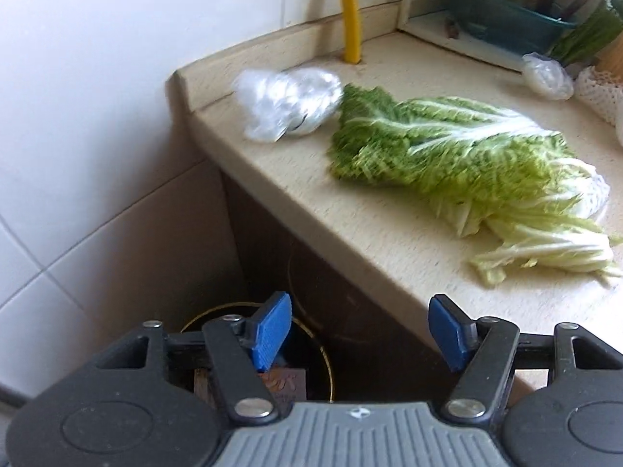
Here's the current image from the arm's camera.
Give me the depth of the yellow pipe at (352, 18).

34.7 centimeters

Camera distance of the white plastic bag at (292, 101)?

25.0 centimeters

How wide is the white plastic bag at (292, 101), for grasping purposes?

4.8 centimeters

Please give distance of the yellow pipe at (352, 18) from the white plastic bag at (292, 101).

16.4 centimeters

